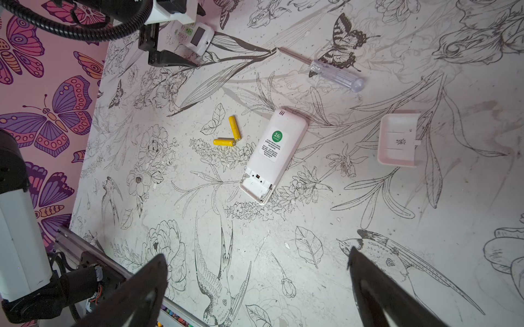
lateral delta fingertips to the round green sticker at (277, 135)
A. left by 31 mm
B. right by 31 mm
B
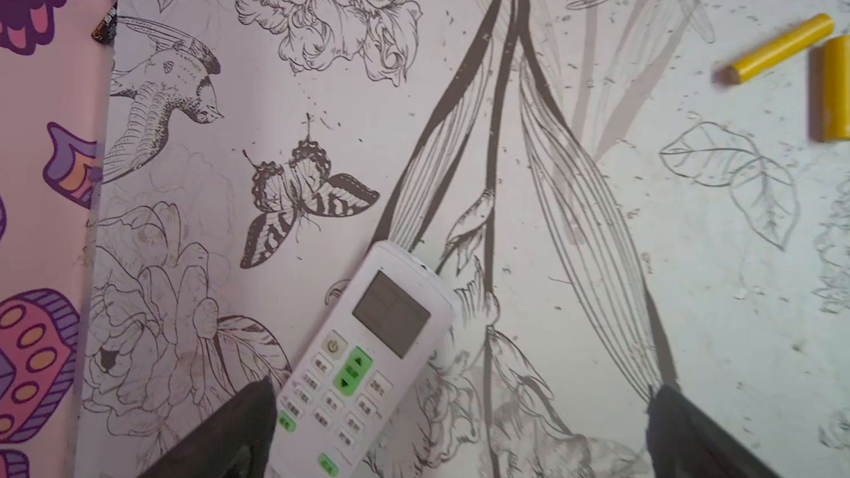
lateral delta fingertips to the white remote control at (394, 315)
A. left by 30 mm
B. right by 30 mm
A
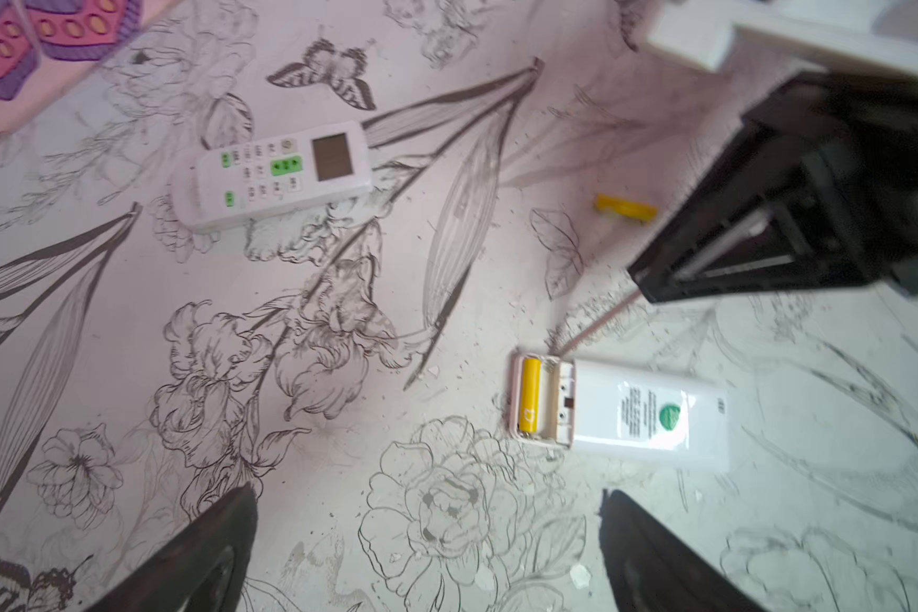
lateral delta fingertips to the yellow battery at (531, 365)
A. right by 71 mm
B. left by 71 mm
A
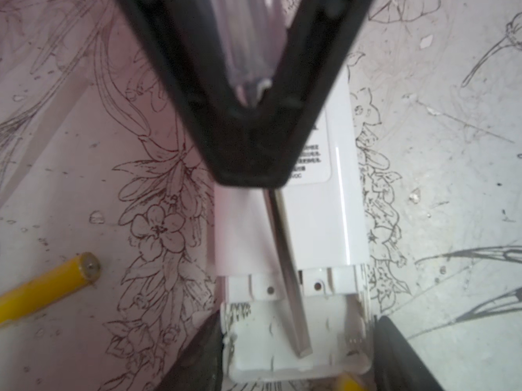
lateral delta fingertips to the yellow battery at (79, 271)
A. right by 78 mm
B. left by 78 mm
B
